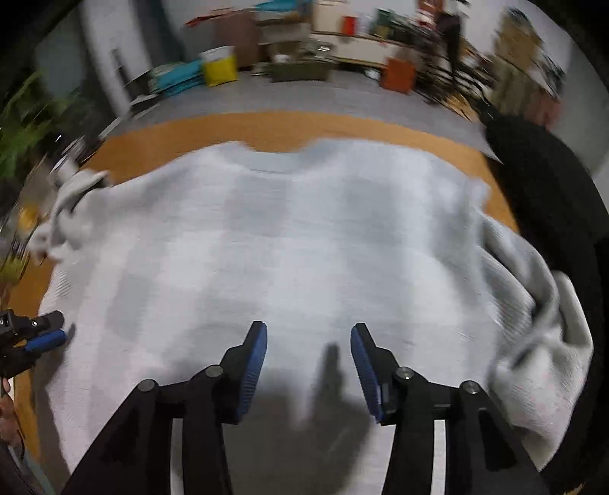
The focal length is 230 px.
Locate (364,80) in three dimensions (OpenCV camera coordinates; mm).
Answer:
(439, -1344, 1269)

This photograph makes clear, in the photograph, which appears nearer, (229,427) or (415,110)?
(229,427)

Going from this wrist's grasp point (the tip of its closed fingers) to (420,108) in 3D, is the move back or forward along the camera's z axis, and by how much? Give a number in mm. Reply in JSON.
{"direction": "forward", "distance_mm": 934}

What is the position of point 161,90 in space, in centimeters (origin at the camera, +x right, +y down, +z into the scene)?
(-124.7, -151.8, 131.5)

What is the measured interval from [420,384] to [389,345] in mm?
62

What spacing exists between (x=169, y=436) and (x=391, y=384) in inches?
3.30

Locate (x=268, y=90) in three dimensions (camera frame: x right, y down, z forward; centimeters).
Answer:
(-22.6, -108.7, 115.4)

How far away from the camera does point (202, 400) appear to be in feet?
0.20

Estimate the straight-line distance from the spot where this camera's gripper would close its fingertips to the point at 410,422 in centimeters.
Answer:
8.3

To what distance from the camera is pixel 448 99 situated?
1146 millimetres

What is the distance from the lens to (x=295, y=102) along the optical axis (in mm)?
1043

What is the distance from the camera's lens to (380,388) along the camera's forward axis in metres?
0.07

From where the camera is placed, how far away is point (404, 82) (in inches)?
46.96

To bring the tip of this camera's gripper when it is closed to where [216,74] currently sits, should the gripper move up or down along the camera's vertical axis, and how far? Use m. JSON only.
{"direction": "up", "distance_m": 1.534}

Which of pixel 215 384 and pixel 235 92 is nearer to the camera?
pixel 215 384

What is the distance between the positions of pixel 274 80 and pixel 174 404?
5.904 feet

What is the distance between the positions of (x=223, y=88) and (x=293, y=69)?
1.687ft

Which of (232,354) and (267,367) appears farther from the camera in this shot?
(267,367)

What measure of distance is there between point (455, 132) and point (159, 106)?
2075mm

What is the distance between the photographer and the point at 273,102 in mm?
1046

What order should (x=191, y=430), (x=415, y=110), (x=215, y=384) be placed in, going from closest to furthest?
(x=191, y=430)
(x=215, y=384)
(x=415, y=110)

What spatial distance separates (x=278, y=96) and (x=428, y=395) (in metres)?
1.47

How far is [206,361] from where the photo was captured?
0.425 ft

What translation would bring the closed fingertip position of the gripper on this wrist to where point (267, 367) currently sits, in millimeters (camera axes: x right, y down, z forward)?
(-23, 25, 1)

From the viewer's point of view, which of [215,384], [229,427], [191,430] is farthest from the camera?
[229,427]

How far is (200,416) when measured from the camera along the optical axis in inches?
2.17

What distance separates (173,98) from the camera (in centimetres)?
130.6
